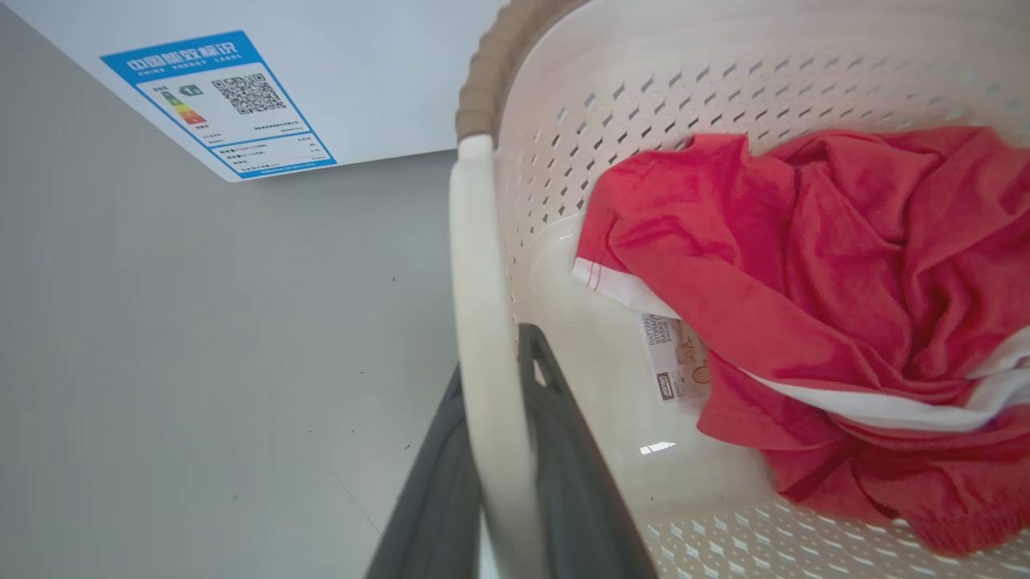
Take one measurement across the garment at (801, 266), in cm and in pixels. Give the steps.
True size ~ 19.2 cm
Endpoints: (801, 137), (801, 504)
Size in the image = 504 - 137 = 367 px
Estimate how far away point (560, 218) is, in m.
0.23
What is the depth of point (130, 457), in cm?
21.6
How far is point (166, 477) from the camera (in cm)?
21.6
